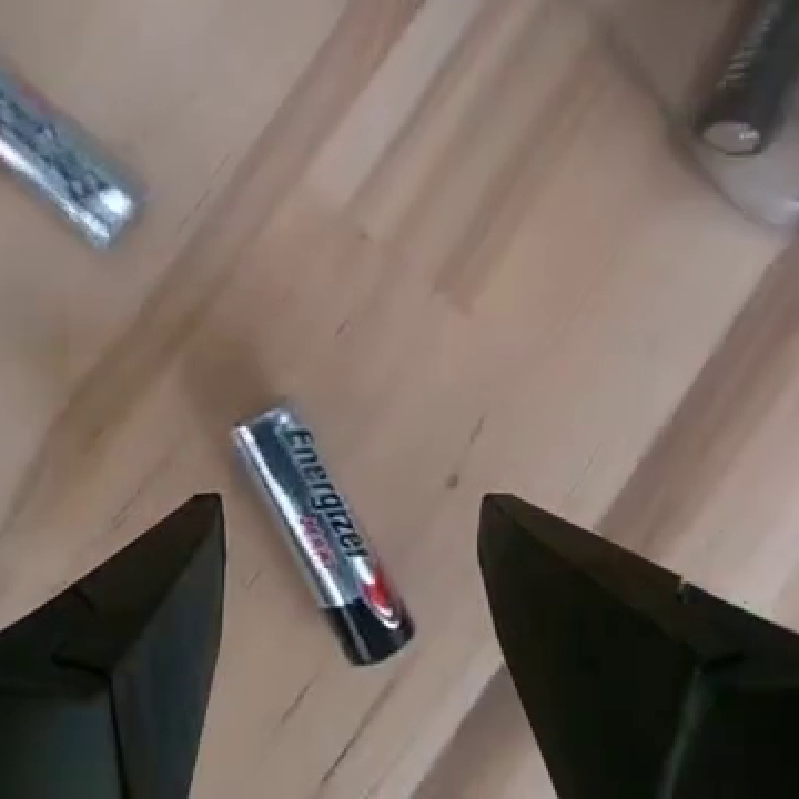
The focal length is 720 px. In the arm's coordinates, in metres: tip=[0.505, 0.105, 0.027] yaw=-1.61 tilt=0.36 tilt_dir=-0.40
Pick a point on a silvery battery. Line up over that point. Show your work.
Silvery battery: pixel (327, 535)
Spot straight below the gripper: (337, 499)
Offset right in the picture ≈ -0.002 m
Offset up in the picture ≈ -0.007 m
Picture right, in the arm's axes = (cos(yaw), sin(yaw)) = (cos(-1.61), sin(-1.61)) = (-0.039, -0.999)
Picture up, in the arm's axes = (-sin(yaw), cos(yaw)) = (0.999, -0.039)
Move = offset right × picture right + offset up × picture up = -0.002 × (-0.039, -0.999) + (-0.007) × (0.999, -0.039) = (-0.007, 0.002) m
Goal = tip + move = (0.505, 0.105) + (-0.007, 0.002) = (0.498, 0.107) m
Length of the move = √((-0.007)² + 0.002²) = 0.007 m
Lined up before the move (within 0.02 m)? 0.007 < 0.02, so yes
